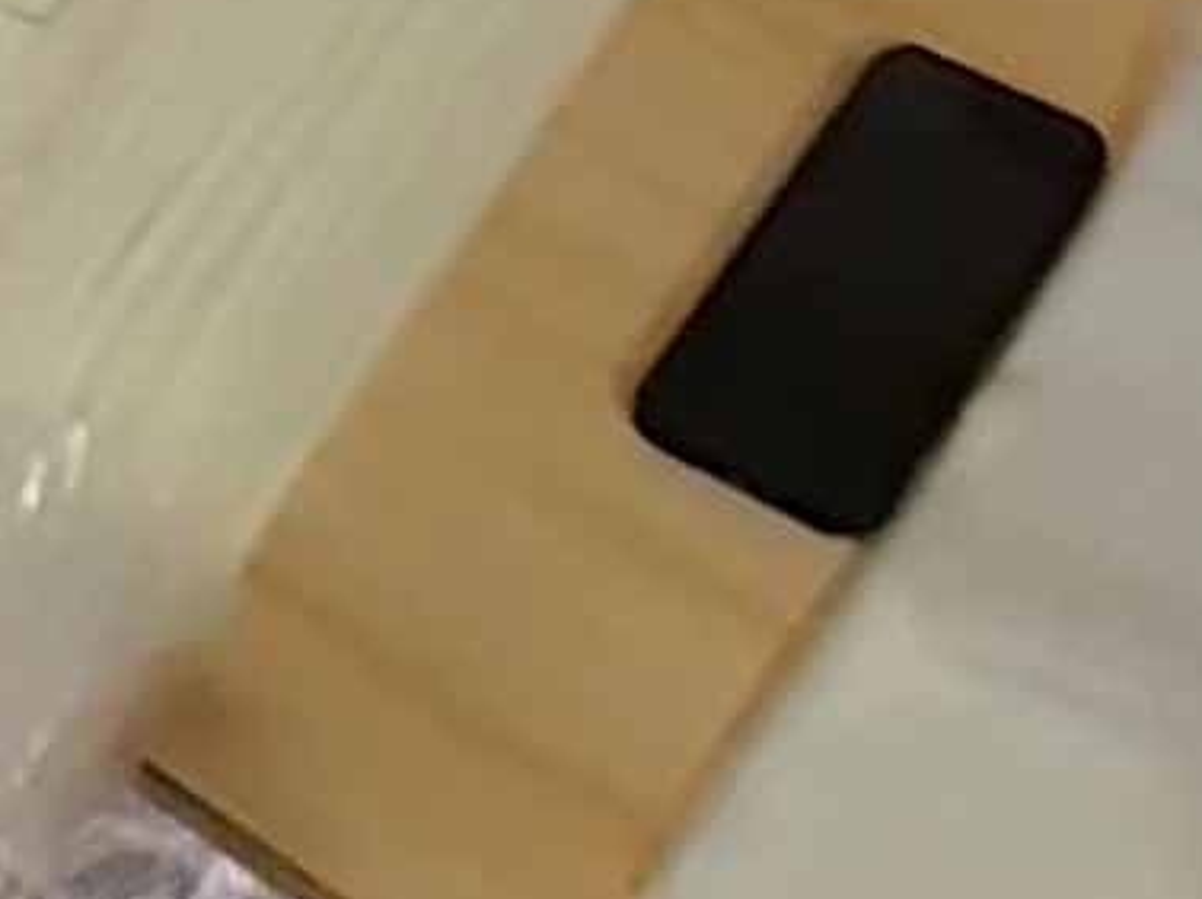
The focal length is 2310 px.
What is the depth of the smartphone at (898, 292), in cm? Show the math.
Opposite edges: (1009, 85), (734, 493)
Physical size parallel to the image plane ≈ 13.9 cm
Size in the image = √((1009 - 734)² + (493 - 85)²) = 492 px
Depth = focal length × physical size / size in the image = 2310 × 13.9 / 492 = 65.3 cm
